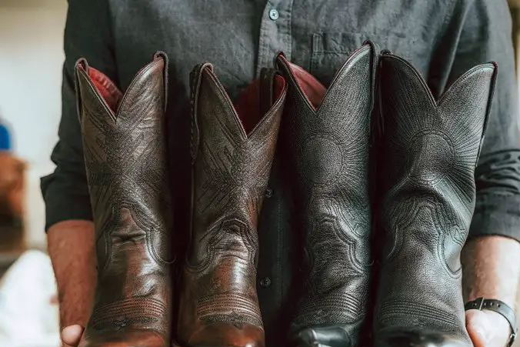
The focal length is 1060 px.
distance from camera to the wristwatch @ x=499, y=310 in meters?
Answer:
roughly 1.180 m
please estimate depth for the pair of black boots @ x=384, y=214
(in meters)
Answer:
roughly 1.132 m
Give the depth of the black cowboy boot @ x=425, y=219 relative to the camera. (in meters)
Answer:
roughly 1.117 m
